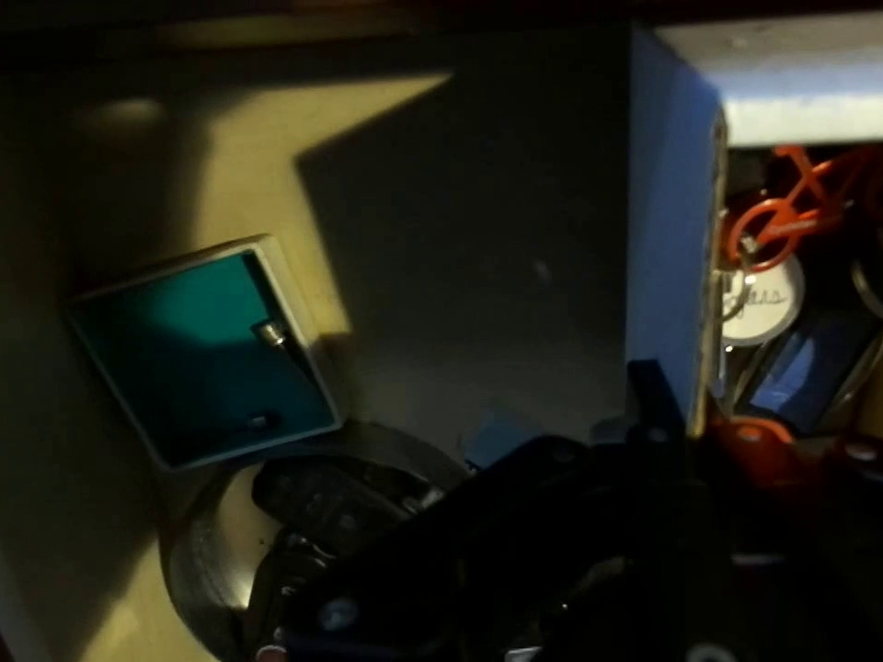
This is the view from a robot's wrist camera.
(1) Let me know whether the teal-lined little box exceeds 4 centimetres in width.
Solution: yes
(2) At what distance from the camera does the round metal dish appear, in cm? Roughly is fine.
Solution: 27 centimetres
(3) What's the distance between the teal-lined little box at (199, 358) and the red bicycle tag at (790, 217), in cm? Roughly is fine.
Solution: 20 centimetres
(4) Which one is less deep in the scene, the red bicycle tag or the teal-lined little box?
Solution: the red bicycle tag
